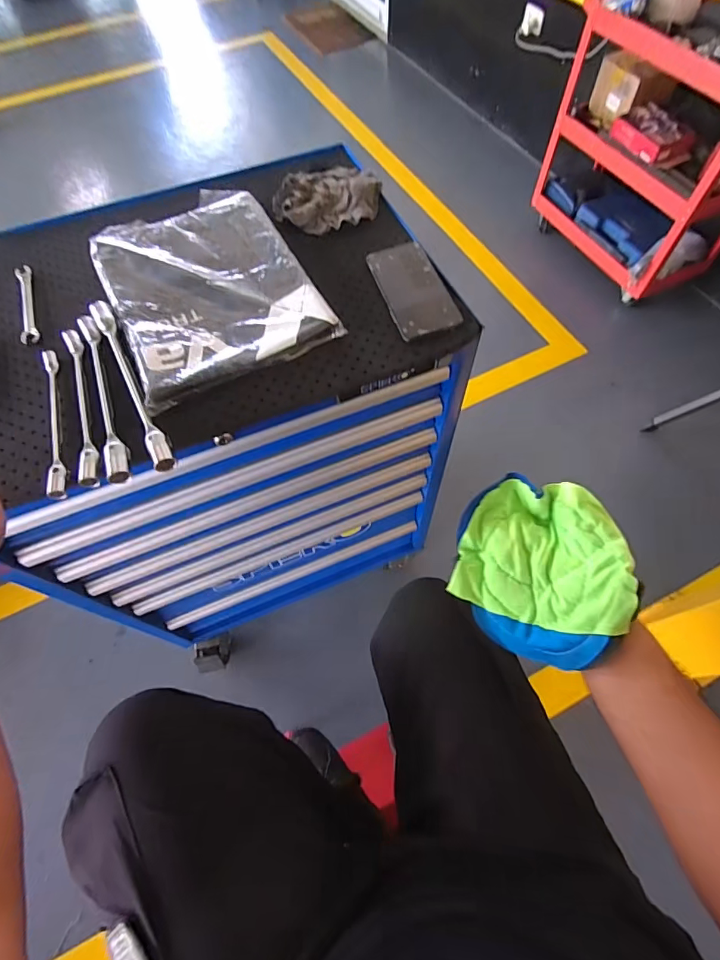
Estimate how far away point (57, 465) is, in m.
0.499
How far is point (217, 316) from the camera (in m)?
0.580
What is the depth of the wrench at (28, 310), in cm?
59.5
